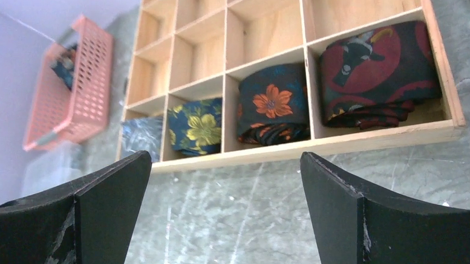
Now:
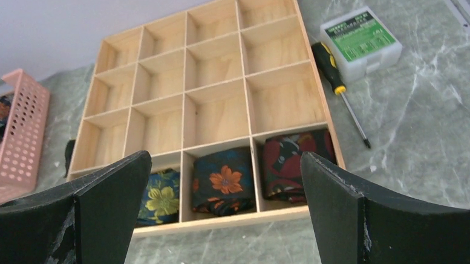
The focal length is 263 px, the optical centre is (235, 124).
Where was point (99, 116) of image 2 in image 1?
[148, 50]
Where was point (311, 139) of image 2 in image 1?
[393, 35]
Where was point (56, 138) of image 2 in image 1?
[119, 79]
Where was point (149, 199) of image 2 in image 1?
[189, 127]
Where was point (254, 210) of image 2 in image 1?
[309, 138]
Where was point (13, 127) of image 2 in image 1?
[81, 70]
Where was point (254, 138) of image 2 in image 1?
[310, 47]
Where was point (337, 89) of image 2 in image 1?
out of view
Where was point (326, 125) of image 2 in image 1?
[420, 15]
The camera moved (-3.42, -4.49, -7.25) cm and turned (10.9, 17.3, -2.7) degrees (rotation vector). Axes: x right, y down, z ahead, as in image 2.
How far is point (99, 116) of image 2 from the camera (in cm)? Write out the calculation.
Same point in image 1: (148, 50)
Lens distortion: small
With the camera's turn undone = (148, 50) rotated by (-10.9, -17.3, 2.7) degrees = (56, 88)
Shift in x = 56 - 99 = -43 px
Pixels from centre = 56 - 235 = -179 px
Depth = (focal length × move right - pixels from centre × move ahead) / shift = (263 × (-3.42) - (-179) × (-7.25)) / (-43) = (-899.46 - 1297.75) / (-43) = -2197.21 / (-43) = 51.1 cm
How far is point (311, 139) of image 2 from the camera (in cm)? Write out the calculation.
Same point in image 1: (393, 35)
Lens distortion: small
With the camera's turn undone = (393, 35) rotated by (-10.9, -17.3, 2.7) degrees = (297, 100)
Shift in y = 100 - 139 = -39 px
Pixels from centre = 100 - 124 = -24 px
Depth = (focal length × move down - pixels from centre × move ahead) / shift = (263 × (-4.49) - (-24) × (-7.25)) / (-39) = (-1180.87 - 174) / (-39) = -1354.87 / (-39) = 34.7 cm
